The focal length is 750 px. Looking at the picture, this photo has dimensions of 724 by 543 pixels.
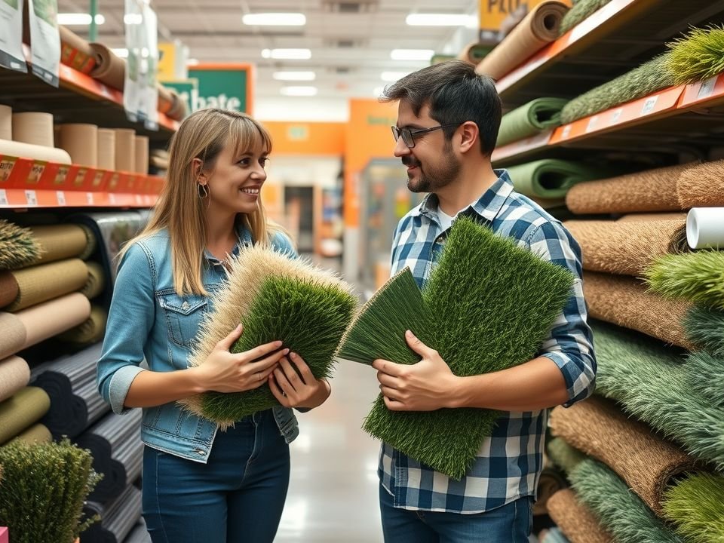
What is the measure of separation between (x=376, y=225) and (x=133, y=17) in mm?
9654

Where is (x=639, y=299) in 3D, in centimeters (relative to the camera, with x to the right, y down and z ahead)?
(71, 7, 193)

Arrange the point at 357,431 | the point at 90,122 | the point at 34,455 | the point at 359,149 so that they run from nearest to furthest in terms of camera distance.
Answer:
the point at 34,455 < the point at 90,122 < the point at 357,431 < the point at 359,149

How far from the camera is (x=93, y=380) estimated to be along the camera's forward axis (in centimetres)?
263

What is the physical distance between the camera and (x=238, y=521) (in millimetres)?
1730

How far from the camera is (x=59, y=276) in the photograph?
8.12 feet

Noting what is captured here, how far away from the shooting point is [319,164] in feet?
70.1

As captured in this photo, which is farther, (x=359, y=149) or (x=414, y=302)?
(x=359, y=149)

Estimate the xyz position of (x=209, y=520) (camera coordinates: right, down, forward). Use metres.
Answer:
(-0.34, 0.55, 1.65)

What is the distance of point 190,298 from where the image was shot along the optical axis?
1.68 metres

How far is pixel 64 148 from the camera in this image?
284 centimetres

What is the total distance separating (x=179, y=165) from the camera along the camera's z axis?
1.75 m

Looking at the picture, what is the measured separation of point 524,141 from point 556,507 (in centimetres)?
134

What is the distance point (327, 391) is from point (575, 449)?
1.24 metres

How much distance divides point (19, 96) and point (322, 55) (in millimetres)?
13285

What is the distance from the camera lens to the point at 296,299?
136 cm

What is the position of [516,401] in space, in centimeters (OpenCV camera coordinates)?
(29, 24, 139)

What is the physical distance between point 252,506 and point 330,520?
2093 mm

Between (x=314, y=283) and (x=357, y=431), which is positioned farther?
(x=357, y=431)

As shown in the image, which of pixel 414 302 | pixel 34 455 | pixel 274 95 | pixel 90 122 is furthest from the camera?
pixel 274 95

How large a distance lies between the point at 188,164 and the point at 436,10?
37.0ft

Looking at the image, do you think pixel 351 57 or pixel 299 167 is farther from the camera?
pixel 299 167

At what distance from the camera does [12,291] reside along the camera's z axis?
209cm
